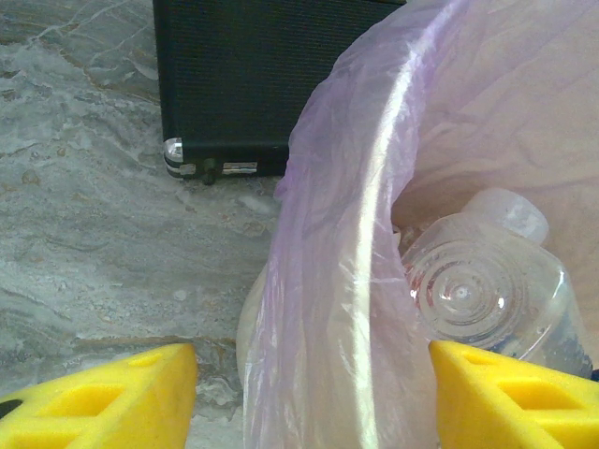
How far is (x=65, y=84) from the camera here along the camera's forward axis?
35.4 cm

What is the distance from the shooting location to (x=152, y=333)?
31.6 cm

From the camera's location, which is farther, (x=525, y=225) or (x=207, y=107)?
(x=207, y=107)

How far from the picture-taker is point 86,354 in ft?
0.98

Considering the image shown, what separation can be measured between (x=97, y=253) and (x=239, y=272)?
125 mm

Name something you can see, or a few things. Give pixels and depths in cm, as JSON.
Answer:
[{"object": "black case", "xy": [253, 85], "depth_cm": 34.3}]

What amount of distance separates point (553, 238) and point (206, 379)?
0.952 feet

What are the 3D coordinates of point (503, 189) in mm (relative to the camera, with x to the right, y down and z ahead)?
(131, -24, 241)

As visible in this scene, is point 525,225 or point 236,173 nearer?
point 525,225

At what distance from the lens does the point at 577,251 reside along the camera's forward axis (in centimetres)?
23.2

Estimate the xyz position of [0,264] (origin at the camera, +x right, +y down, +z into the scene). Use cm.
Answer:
(-24.9, 3.2, 29.7)

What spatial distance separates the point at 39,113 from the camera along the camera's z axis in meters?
0.34

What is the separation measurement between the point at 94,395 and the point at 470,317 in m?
0.21

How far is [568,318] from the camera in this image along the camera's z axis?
20.6cm

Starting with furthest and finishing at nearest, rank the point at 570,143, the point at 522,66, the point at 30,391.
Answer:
the point at 570,143 > the point at 522,66 > the point at 30,391

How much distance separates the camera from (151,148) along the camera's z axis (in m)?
0.36

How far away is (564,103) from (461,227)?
9.0cm

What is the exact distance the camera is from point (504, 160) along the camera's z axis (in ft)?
0.75
